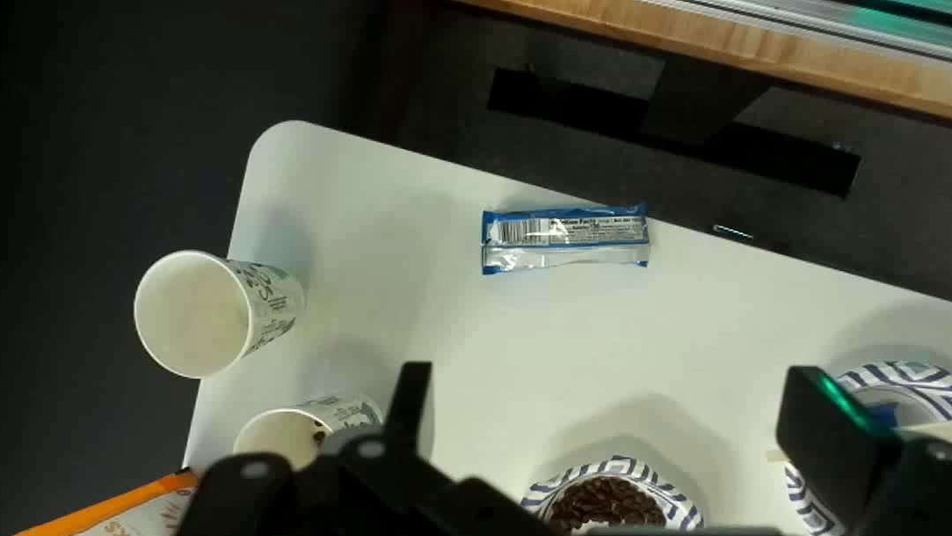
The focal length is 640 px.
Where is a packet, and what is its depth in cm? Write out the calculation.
Location: (566, 237)
Edges: (481, 243), (650, 235)
Size in the image = sqrt((650 - 481)**2 + (243 - 235)**2) = 169 px
Physical size ~ 12.8 cm
Distance = focal length * physical size / size in the image = 640 * 12.8 / 169 = 48.5 cm
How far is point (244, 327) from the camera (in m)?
0.532
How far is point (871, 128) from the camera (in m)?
1.091
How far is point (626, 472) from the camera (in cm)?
49.3
